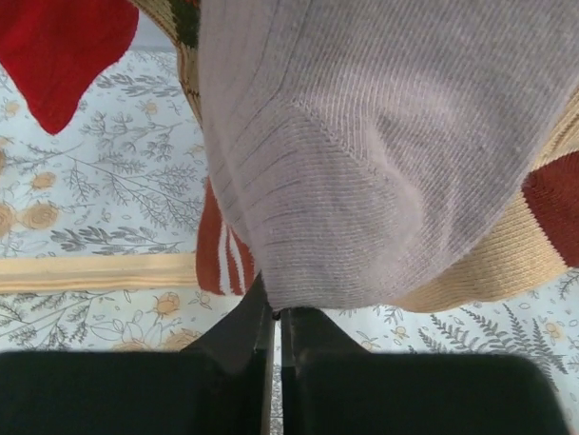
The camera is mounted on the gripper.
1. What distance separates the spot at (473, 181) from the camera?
9.8 cm.
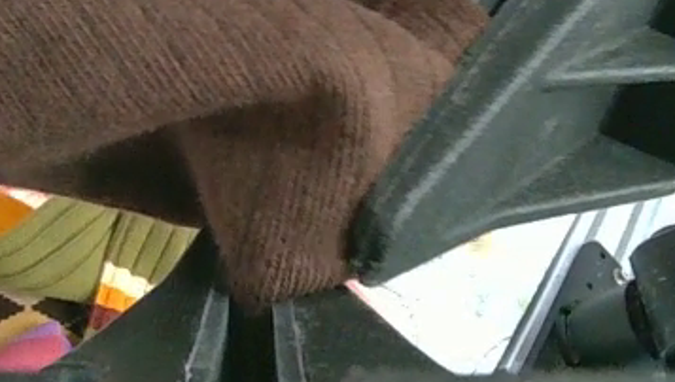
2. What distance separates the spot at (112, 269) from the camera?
35.5 cm.
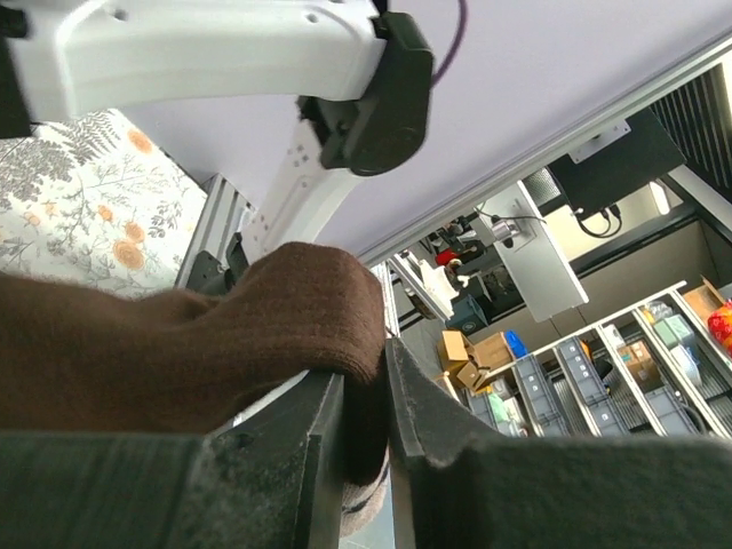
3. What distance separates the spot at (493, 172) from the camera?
88.7 cm.
